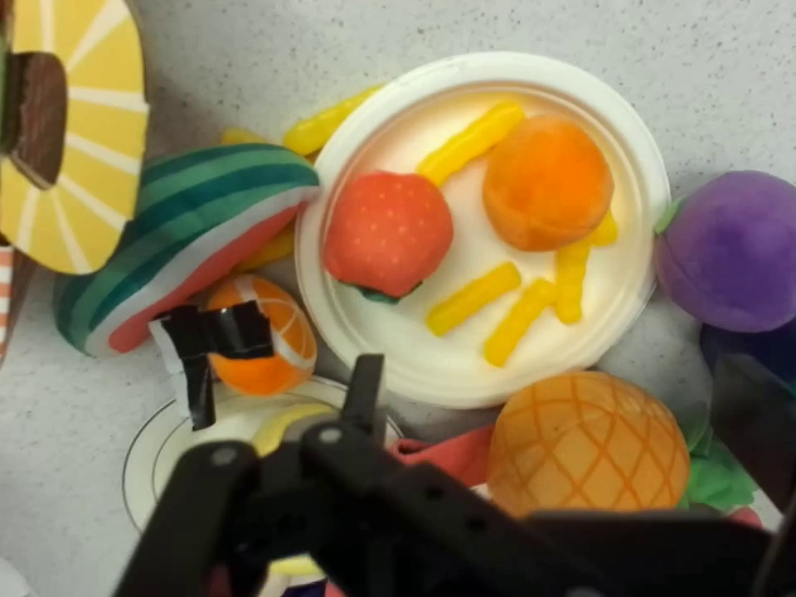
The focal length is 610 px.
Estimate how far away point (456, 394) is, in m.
0.319
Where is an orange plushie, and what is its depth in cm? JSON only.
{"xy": [549, 182], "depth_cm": 23.3}
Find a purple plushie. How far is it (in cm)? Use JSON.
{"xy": [744, 250], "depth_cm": 24.4}
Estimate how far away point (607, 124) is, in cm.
26.4
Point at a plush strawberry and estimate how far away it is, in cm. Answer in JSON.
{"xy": [389, 232], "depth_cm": 24.2}
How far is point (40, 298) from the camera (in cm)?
28.8
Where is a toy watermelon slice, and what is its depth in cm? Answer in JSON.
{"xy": [188, 236], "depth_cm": 22.0}
